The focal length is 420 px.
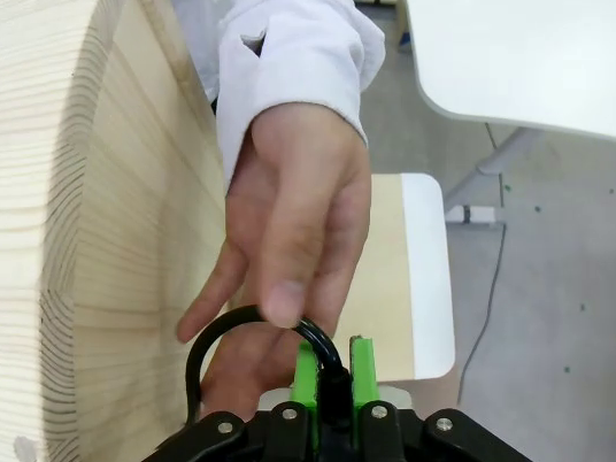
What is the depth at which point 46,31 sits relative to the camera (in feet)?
0.328

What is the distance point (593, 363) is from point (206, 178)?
158.3 centimetres

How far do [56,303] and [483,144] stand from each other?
5.032 feet

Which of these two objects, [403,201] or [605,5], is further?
[605,5]

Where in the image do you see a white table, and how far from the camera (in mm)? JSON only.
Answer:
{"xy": [530, 48], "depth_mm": 515}

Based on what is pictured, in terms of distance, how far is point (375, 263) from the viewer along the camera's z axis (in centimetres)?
37.7

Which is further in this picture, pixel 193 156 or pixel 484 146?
pixel 484 146

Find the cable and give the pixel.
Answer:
[218, 326]

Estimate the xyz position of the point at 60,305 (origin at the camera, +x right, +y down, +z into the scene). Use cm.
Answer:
(-6.6, 1.9, 9.6)

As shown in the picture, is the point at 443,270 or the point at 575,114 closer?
the point at 443,270

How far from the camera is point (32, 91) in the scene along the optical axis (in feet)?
0.314

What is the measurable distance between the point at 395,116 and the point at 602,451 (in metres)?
1.530

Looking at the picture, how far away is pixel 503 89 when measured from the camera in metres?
0.495

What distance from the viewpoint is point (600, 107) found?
0.497 meters

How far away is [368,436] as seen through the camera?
91mm

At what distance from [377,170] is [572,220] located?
2.598 feet

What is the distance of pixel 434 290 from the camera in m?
0.370

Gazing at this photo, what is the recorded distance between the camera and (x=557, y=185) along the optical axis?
55.03 inches

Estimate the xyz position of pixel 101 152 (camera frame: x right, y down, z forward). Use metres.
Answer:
(-0.066, -0.026, 0.121)
